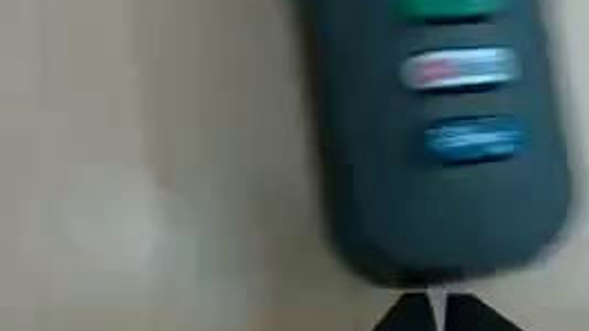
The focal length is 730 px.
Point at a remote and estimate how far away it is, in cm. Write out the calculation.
Location: (445, 174)
Endpoints: (307, 53), (543, 20)
Apparent size = sqrt((543 - 307)**2 + (53 - 20)**2) = 238 px
Actual size ~ 3.8 cm
Distance = focal length * actual size / apparent size = 730 * 3.8 / 238 = 11.7 cm
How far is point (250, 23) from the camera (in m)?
0.130
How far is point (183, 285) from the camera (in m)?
0.125
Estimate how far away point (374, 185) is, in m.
0.107
